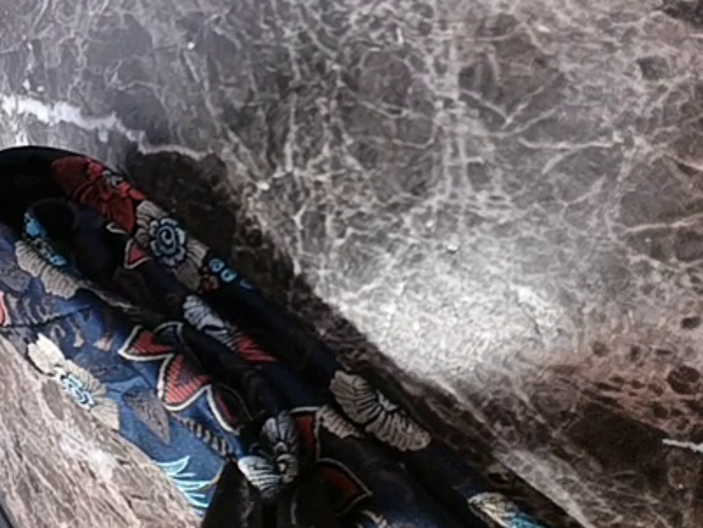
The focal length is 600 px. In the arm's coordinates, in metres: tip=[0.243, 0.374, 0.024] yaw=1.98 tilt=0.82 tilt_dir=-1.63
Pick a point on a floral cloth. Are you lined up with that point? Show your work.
Floral cloth: at (116, 302)
Where the gripper would land, going straight down: (317, 455)
Offset right in the picture: about -0.030 m
Offset up in the picture: about 0.028 m
Picture right, in the arm's axes = (cos(yaw), sin(yaw)) = (cos(1.98), sin(1.98)) = (-0.398, 0.917)
Picture up, in the arm's axes = (-sin(yaw), cos(yaw)) = (-0.917, -0.398)
Move = offset right * picture right + offset up * picture up = -0.030 * (-0.398, 0.917) + 0.028 * (-0.917, -0.398) = (-0.014, -0.039) m
Target = tip + move = (0.243, 0.374) + (-0.014, -0.039) = (0.229, 0.335) m
Length of the move = sqrt((-0.014)^2 + (-0.039)^2) = 0.041 m
Lined up (within 0.02 m)? 0.041 >= 0.02, so no
